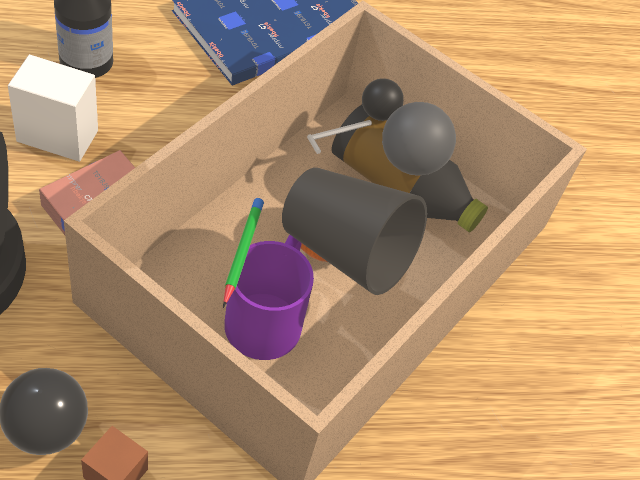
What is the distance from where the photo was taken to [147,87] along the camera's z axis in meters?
1.040

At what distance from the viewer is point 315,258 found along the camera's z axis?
91.8cm

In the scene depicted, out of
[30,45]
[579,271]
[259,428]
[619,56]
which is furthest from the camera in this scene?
[619,56]

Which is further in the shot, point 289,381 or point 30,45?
point 30,45

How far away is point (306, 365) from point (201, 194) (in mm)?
189

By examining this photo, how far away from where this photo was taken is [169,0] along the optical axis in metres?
1.120

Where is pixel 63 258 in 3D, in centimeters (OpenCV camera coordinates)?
(-23.0, 1.7, 90.7)

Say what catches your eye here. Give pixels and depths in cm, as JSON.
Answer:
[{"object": "ball", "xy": [43, 411], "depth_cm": 75.3}, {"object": "cube", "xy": [115, 458], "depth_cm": 76.8}]

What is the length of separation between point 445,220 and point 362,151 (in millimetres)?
108

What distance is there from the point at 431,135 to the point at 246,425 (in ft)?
0.983

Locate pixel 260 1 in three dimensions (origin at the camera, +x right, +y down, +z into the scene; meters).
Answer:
(-0.066, -0.263, 1.115)

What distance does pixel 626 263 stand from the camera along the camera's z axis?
3.259 feet

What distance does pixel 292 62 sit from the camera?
92.1 centimetres

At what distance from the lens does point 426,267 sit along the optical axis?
37.53 inches

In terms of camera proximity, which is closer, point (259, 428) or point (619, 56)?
point (259, 428)

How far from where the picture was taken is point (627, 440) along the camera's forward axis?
0.879 meters

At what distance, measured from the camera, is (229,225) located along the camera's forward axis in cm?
95.0

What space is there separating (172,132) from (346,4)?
0.265 metres
